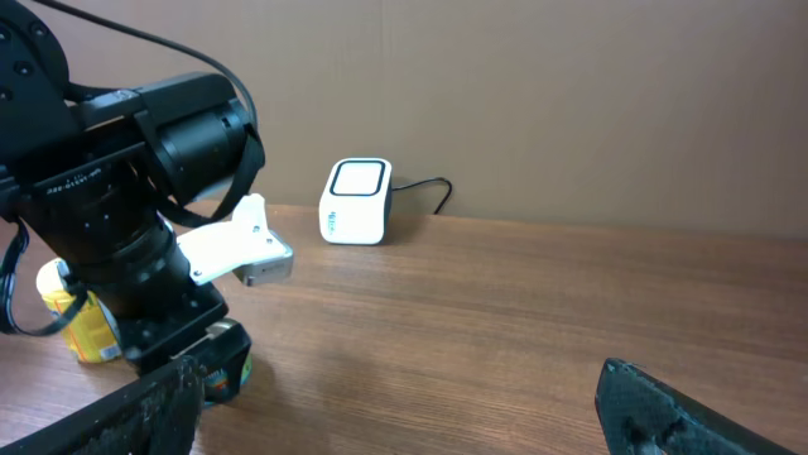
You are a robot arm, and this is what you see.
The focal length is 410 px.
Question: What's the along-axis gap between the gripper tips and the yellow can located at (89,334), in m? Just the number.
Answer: 0.206

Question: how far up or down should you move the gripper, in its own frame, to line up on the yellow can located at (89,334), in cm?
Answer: 15.9 down

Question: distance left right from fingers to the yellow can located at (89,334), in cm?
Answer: 27.1 left

